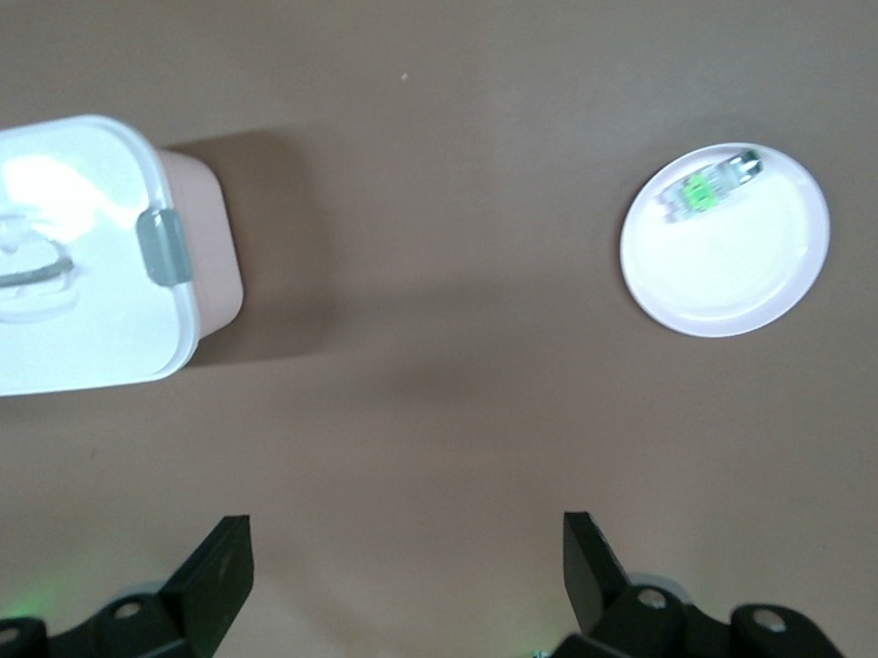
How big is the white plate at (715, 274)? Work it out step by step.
Real span ≈ 18.4 cm
Opposite edges: (683, 156), (767, 323)
Apparent span = √((767 − 683)² + (323 − 156)²) = 187 px
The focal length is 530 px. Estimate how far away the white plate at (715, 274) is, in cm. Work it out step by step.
Distance = focal length × real span / apparent span = 530 × 18.4 / 187 = 52.1 cm
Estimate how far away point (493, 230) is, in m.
0.56
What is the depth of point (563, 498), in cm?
61.6
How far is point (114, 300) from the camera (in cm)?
48.3
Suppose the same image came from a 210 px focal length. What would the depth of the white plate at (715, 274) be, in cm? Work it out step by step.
Distance = focal length × real span / apparent span = 210 × 18.4 / 187 = 20.7 cm
